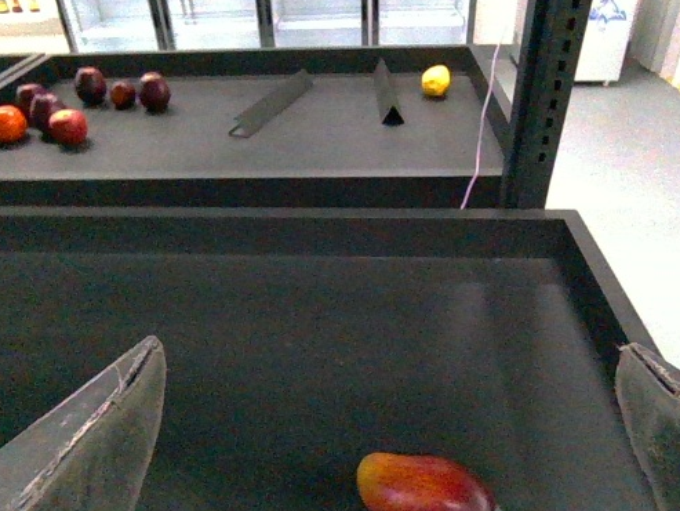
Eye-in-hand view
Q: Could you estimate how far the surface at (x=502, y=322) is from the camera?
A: 699 millimeters
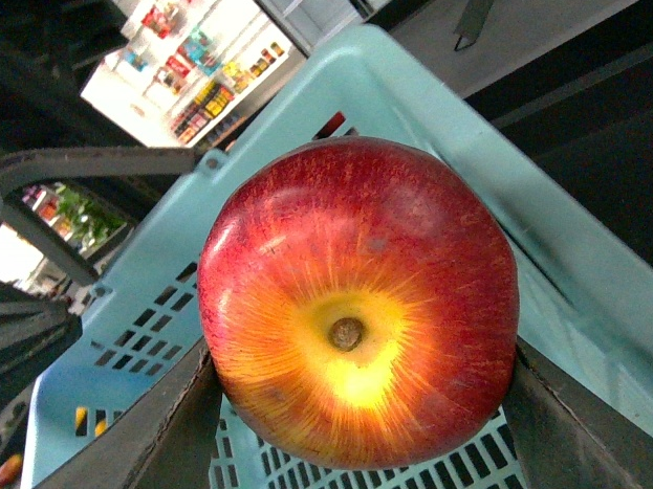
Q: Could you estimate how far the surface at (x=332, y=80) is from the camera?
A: 233 millimeters
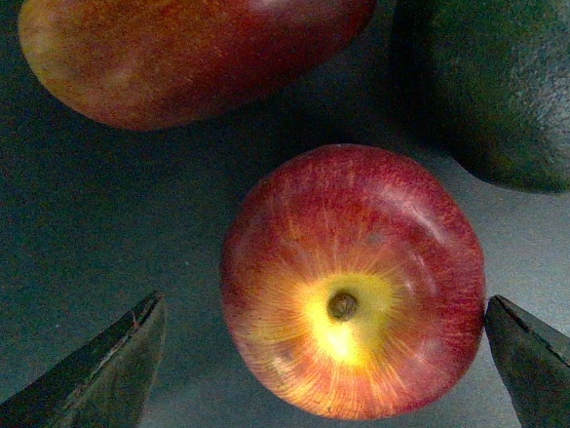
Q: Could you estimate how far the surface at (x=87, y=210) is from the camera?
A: 158 millimeters
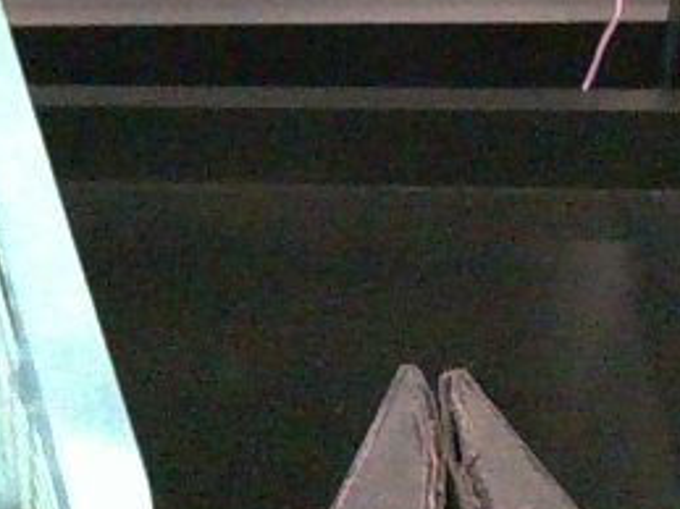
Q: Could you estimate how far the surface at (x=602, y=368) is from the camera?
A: 629 millimeters
